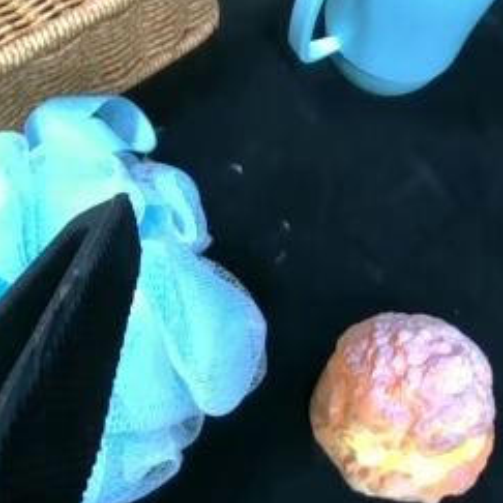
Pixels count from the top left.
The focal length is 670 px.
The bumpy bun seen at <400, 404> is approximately 7.4 cm in width.
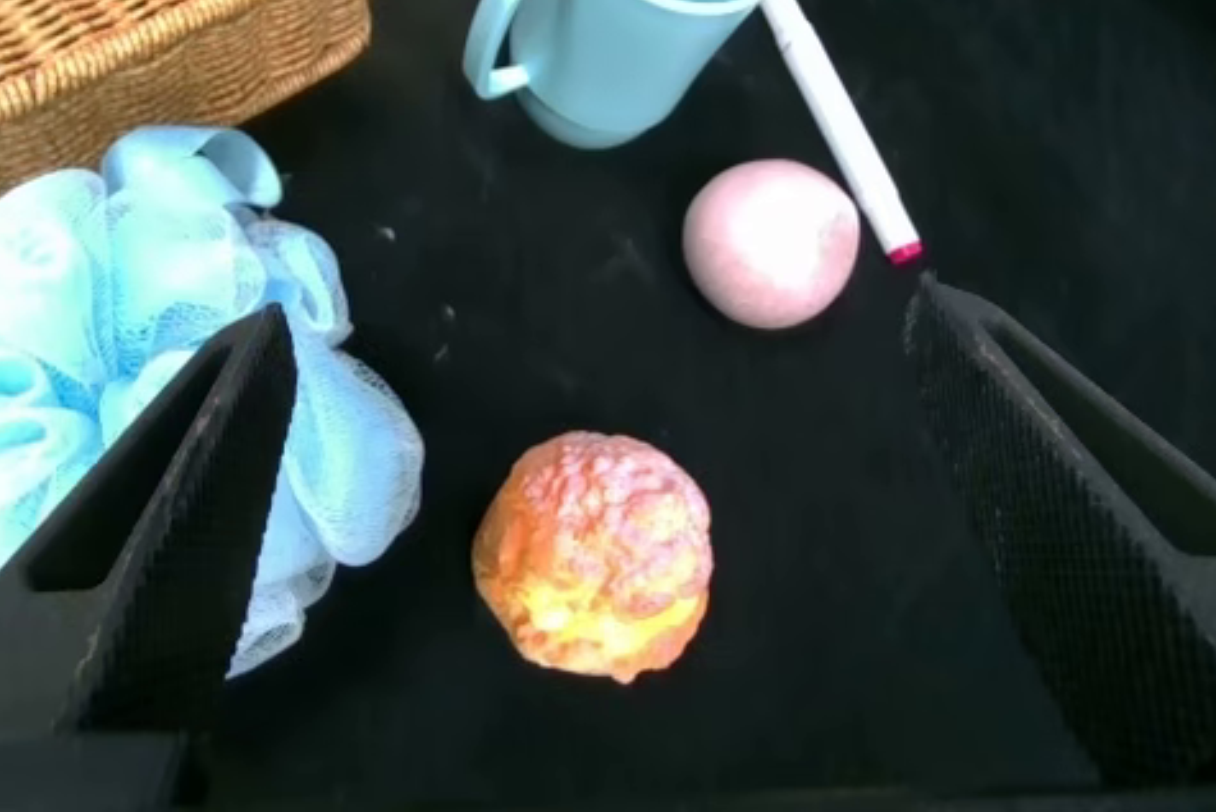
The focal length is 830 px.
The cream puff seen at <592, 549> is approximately 7.3 cm in width.
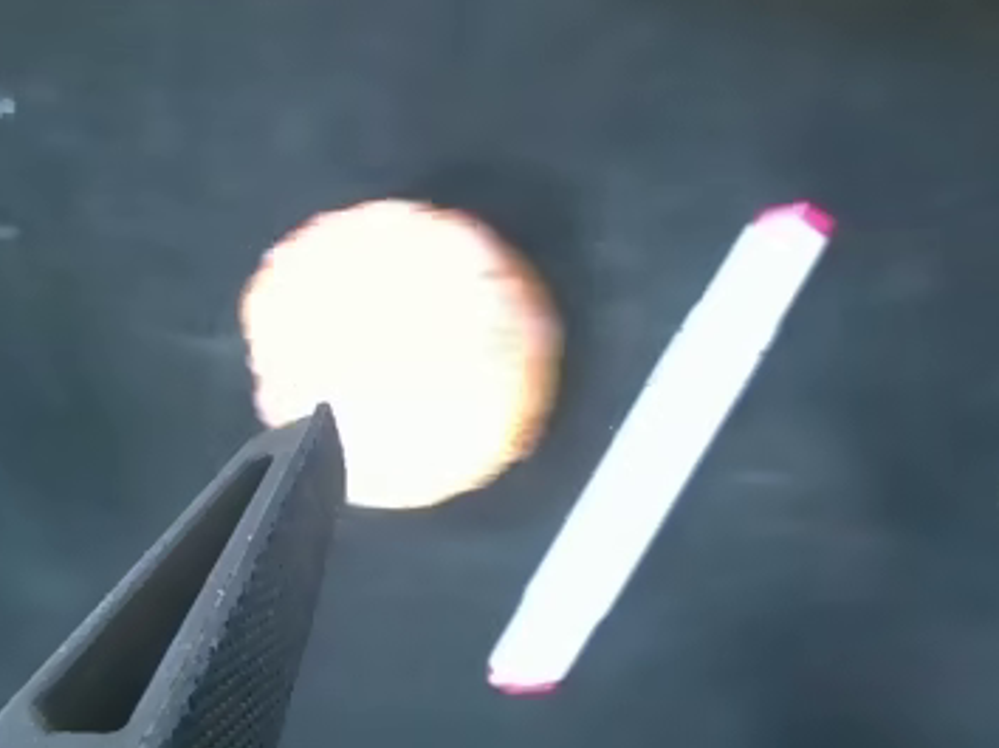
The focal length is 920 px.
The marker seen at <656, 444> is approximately 2.4 cm in width.
